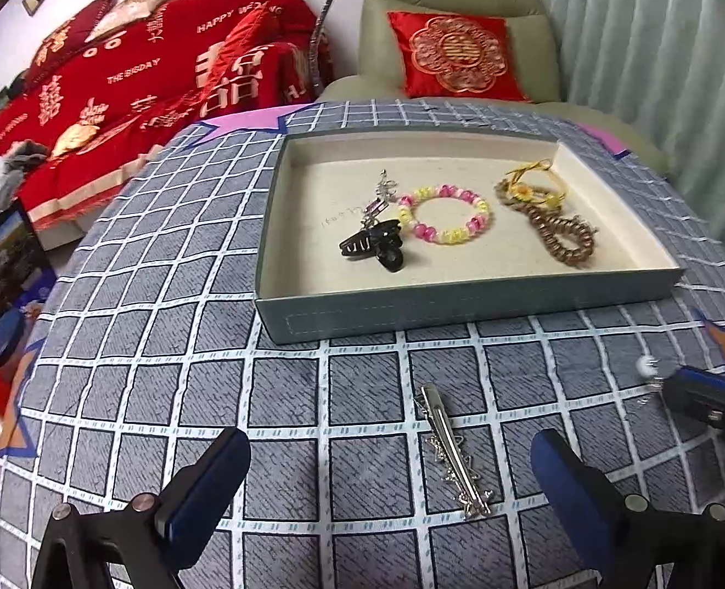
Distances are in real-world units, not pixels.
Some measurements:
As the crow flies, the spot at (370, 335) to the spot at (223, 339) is 8 cm.
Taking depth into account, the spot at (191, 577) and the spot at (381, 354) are 14 cm apart.
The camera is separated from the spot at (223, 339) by 18 cm.
